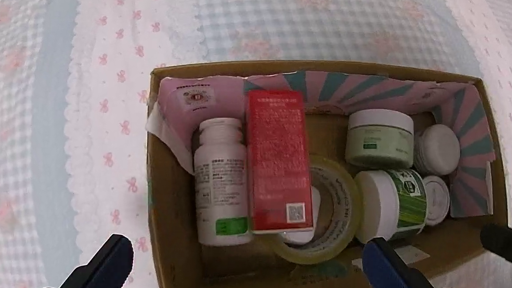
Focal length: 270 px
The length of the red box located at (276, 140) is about 0.101 meters.
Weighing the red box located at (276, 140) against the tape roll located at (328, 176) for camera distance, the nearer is the red box.
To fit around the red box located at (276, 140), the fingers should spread 0.042 meters.
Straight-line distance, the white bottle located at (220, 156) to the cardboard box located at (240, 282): 0.108 meters.
